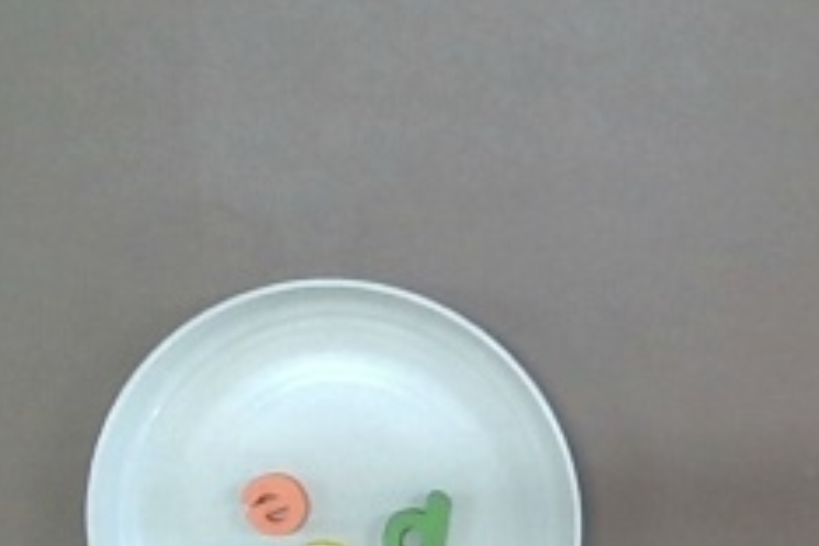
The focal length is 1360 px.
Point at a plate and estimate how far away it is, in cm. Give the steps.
Pixel: (334, 481)
Endpoints: (89, 521), (579, 521)
Apparent size = 579 - 89 = 490 px
Actual size: about 19.6 cm
Depth = focal length * actual size / apparent size = 1360 * 19.6 / 490 = 54.4 cm
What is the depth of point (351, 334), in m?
0.547
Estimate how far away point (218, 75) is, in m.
0.538
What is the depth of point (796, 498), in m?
0.567
